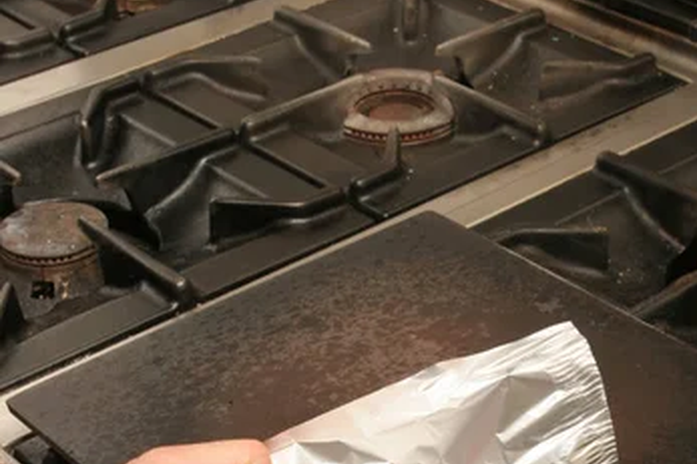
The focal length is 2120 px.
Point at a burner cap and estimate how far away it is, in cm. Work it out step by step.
Position in the image: (398, 109)
Edge pixels: (348, 111), (452, 107)
Size in the image = √((452 - 348)² + (111 - 107)²) = 104 px
True size ≈ 9.1 cm
Distance = focal length × true size / size in the image = 2120 × 9.1 / 104 = 185.5 cm
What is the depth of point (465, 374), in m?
1.319
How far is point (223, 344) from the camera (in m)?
1.454
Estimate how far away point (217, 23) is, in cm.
196.4
